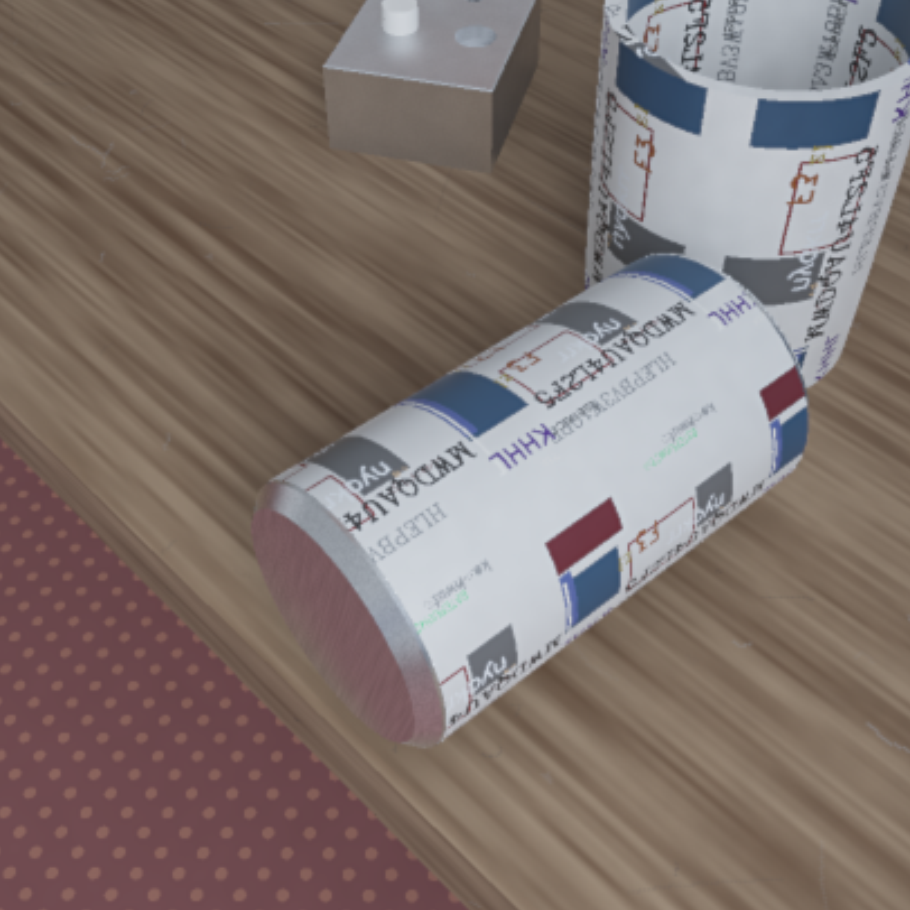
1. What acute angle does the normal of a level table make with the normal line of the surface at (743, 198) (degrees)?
90 degrees.
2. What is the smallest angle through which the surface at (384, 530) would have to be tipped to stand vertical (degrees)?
77 degrees.
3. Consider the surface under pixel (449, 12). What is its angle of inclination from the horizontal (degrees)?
0 degrees.
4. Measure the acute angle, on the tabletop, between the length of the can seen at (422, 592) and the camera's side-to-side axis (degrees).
40 degrees.
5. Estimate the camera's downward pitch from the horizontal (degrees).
49 degrees.
